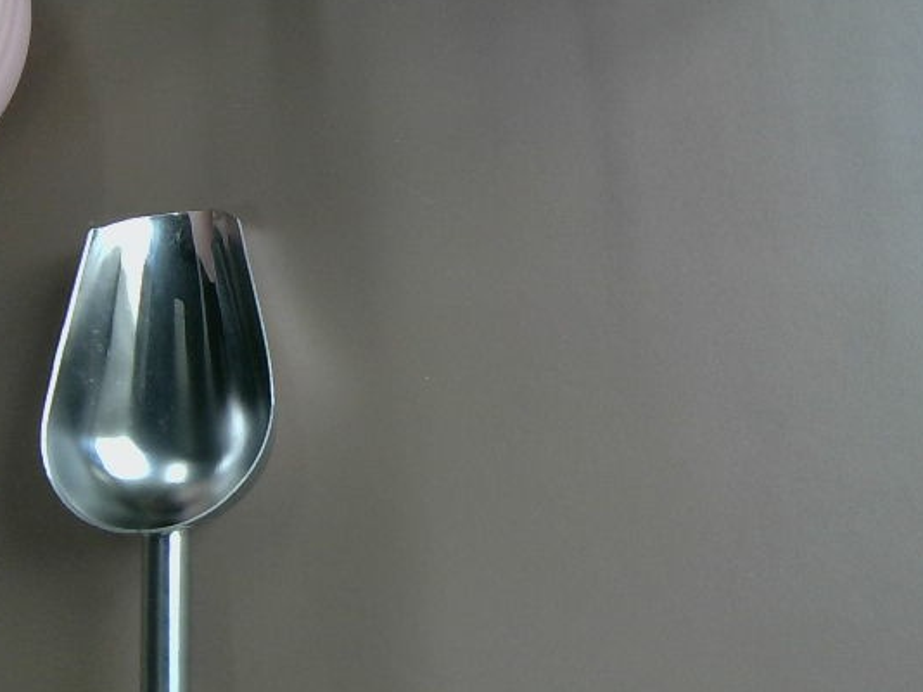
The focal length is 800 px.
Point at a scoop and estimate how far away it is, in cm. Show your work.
Position in the image: (159, 395)
Edges: (42, 443), (243, 486)
Span in pixels = sqrt((243 - 42)**2 + (486 - 443)**2) = 206 px
Actual span ~ 8.7 cm
Distance = focal length * actual span / span in pixels = 800 * 8.7 / 206 = 33.8 cm
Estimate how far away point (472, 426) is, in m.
0.375
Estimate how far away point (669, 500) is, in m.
0.371
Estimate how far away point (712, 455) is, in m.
0.373
